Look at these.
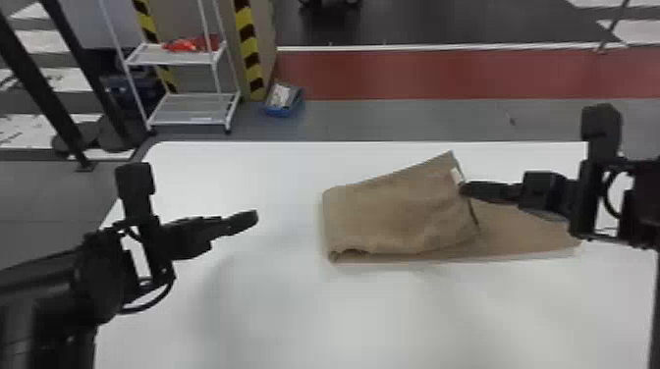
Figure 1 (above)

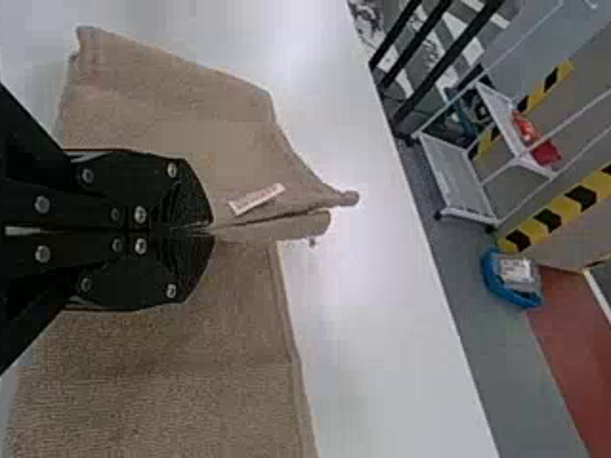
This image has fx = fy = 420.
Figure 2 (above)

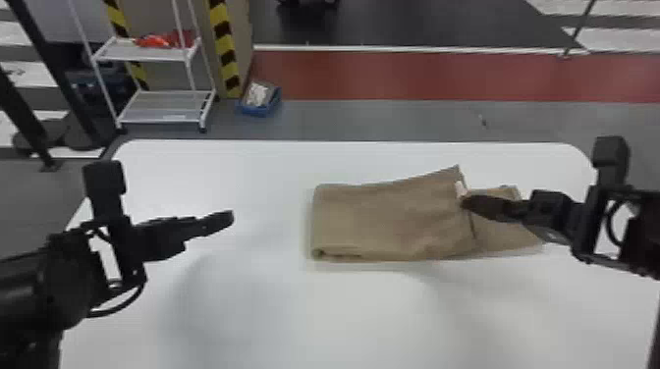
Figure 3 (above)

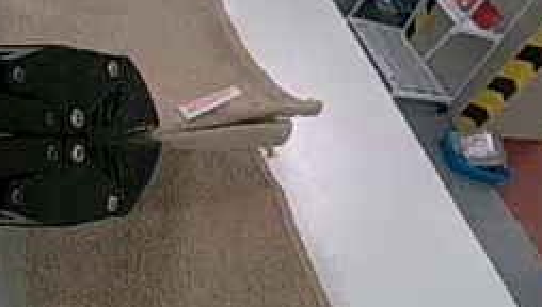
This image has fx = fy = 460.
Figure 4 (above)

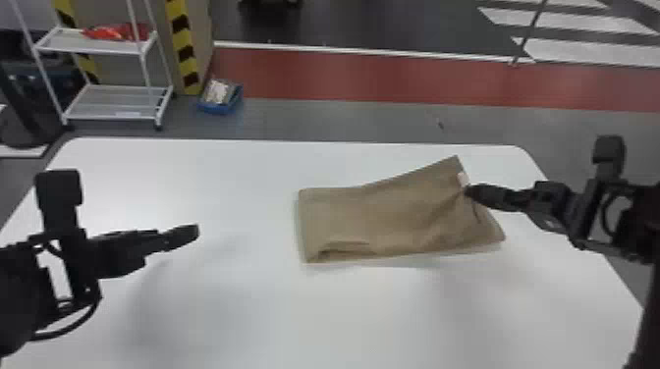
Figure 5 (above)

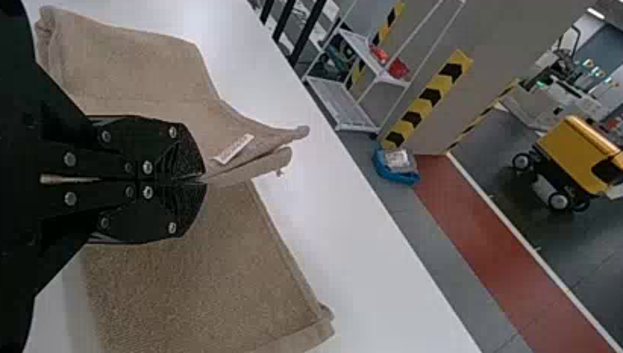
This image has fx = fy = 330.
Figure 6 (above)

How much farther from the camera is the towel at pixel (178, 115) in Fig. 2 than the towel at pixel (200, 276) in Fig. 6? 11.7 cm.
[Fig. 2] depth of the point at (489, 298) 186.8 cm.
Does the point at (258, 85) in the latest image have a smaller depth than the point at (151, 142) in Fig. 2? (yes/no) No.
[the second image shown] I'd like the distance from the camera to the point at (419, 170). 219.8 cm.
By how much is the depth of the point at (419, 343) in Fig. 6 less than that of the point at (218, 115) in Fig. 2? 7.2 cm.
